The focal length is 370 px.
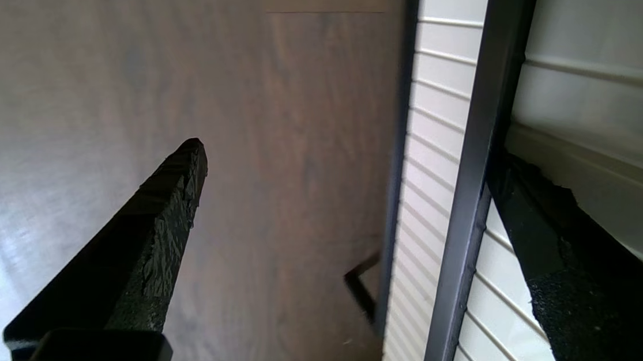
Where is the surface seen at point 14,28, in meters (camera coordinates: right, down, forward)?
(-0.235, -0.116, 0.273)

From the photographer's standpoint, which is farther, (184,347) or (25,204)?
(184,347)

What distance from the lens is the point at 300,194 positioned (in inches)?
16.64

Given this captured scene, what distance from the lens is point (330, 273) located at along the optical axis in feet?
1.618

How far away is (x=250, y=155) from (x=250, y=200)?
0.175 ft

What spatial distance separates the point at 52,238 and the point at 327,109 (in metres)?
0.301

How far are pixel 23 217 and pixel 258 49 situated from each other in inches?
10.56

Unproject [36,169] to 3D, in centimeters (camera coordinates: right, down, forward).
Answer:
(-25.5, -1.0, 32.0)

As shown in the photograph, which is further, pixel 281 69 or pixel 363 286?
pixel 363 286

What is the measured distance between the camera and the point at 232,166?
1.247 feet

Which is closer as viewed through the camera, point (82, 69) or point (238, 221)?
point (82, 69)

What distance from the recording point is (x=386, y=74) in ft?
1.284

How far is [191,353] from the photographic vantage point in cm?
47.6

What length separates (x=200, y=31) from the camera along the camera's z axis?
316 mm

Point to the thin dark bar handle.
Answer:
(473,198)

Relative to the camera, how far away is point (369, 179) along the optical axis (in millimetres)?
445

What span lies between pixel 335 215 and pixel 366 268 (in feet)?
0.350

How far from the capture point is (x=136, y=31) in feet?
0.984
